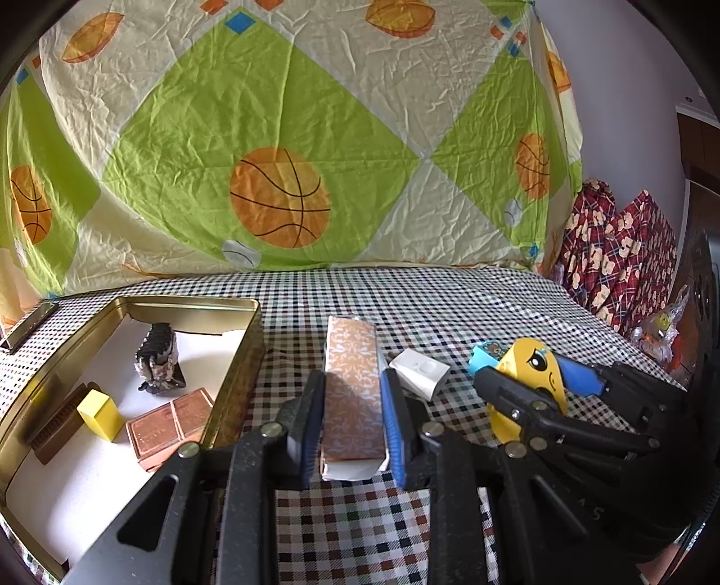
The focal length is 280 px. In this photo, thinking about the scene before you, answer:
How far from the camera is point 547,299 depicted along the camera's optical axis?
0.451 m

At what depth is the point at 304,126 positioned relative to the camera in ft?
1.105

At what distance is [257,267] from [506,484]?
0.457m

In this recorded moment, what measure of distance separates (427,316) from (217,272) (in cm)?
35.0

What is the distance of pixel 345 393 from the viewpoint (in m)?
0.115

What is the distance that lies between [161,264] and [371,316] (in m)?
0.365

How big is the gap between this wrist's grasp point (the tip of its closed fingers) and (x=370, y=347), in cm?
1.9

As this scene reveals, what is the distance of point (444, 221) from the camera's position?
0.478 m

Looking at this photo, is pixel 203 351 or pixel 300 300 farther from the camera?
pixel 300 300

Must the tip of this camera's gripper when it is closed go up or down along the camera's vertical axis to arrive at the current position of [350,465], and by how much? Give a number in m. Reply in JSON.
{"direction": "down", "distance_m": 0.029}

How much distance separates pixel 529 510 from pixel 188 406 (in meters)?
0.205

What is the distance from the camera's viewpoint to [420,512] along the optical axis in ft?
0.435

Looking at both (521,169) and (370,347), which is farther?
(521,169)

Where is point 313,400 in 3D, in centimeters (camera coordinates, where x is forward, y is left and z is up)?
(9.7, 1.4, -3.4)

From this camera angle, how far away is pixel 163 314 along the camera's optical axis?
0.262m

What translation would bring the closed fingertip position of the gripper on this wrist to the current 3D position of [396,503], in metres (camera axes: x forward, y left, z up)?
(0.009, -0.028, -0.088)

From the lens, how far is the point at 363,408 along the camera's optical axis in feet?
0.363

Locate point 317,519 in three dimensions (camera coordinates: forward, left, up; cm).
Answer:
(12.6, 2.1, -12.5)

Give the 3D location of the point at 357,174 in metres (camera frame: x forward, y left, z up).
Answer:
(0.397, -0.009, 0.209)

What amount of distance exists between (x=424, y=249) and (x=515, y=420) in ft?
1.415

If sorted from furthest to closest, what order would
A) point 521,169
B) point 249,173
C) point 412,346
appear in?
point 521,169 > point 249,173 > point 412,346

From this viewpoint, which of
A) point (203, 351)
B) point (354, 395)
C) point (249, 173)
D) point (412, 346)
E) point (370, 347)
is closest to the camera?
point (354, 395)

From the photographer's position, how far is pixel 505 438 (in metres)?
0.125

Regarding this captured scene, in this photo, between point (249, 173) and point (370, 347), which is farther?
point (249, 173)

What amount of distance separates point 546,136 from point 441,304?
1.736 feet

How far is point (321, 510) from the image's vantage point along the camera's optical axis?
132 mm

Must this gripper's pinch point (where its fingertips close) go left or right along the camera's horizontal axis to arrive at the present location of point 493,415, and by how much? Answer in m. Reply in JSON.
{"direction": "right", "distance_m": 0.083}
